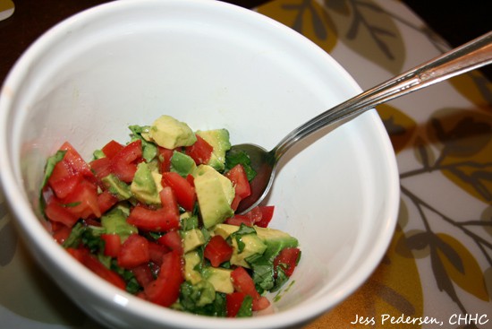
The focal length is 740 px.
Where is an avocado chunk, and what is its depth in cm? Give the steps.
Location: (264, 237)
Edge pixels: (214, 233), (298, 245)
Apparent size = √((298 − 214)² + (245 − 233)²) = 85 px
Actual size ≈ 3.5 cm
Depth = focal length × actual size ÷ apparent size = 740 × 3.5 ÷ 85 = 30.5 cm
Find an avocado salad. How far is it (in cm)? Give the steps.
Location: (169, 220)
Edge pixels: (46, 164), (291, 275)
Apparent size = √((291 − 46)² + (275 − 164)²) = 269 px
Actual size ≈ 10.9 cm
Depth = focal length × actual size ÷ apparent size = 740 × 10.9 ÷ 269 = 30.0 cm
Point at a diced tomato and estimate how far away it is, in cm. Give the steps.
Location: (97, 266)
Edge pixels: (67, 248), (125, 287)
Apparent size = √((125 − 67)² + (287 − 248)²) = 70 px
Actual size ≈ 2.6 cm
Depth = focal length × actual size ÷ apparent size = 740 × 2.6 ÷ 70 = 27.5 cm
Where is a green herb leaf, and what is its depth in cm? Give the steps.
Location: (146, 144)
Edge pixels: (135, 125), (153, 158)
Apparent size = √((153 − 135)² + (158 − 125)²) = 38 px
Actual size ≈ 1.6 cm
Depth = focal length × actual size ÷ apparent size = 740 × 1.6 ÷ 38 = 31.2 cm
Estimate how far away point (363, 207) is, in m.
0.288
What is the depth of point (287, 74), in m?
0.320
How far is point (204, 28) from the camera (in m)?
0.316
